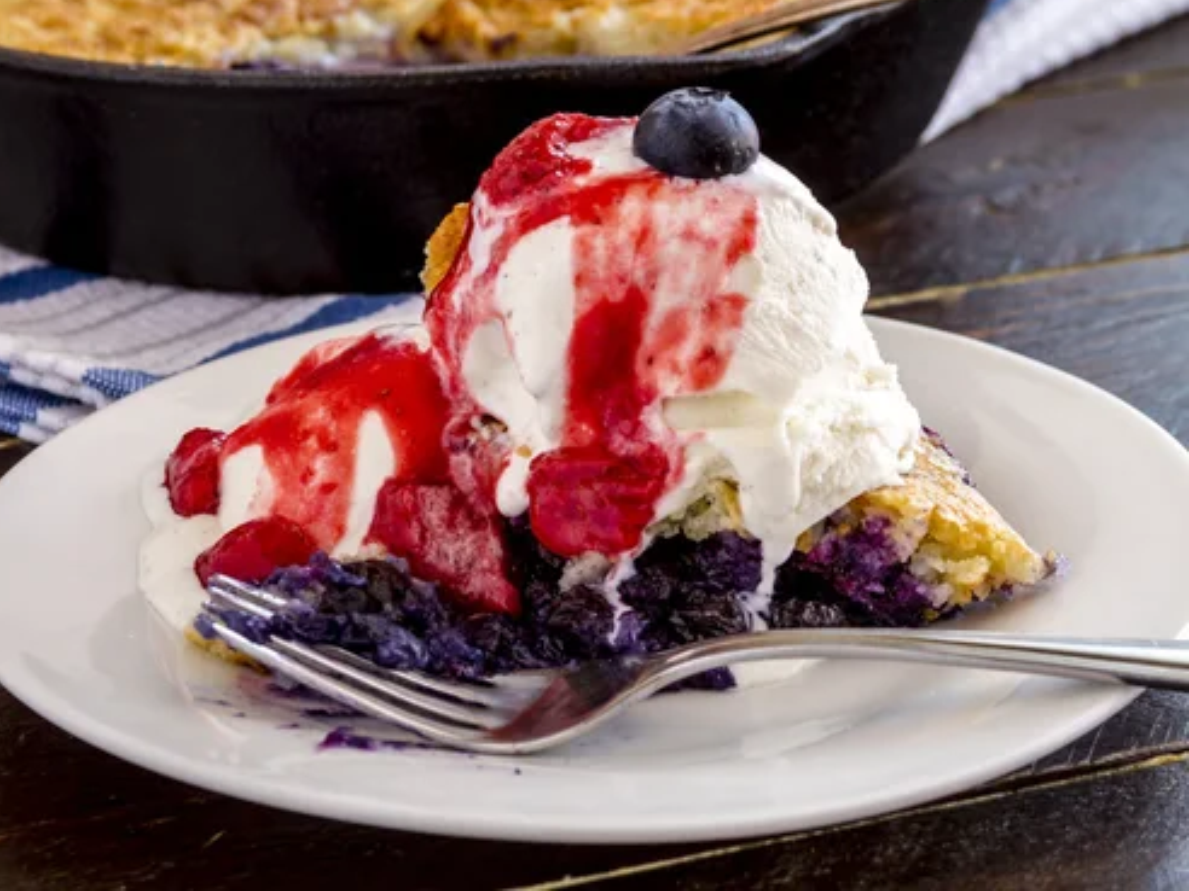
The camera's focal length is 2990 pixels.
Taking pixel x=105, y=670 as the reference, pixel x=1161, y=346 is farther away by 14 centimeters.
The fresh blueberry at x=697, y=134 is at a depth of 43 centimeters.
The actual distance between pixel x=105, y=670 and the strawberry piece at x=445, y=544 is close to 5 centimeters.
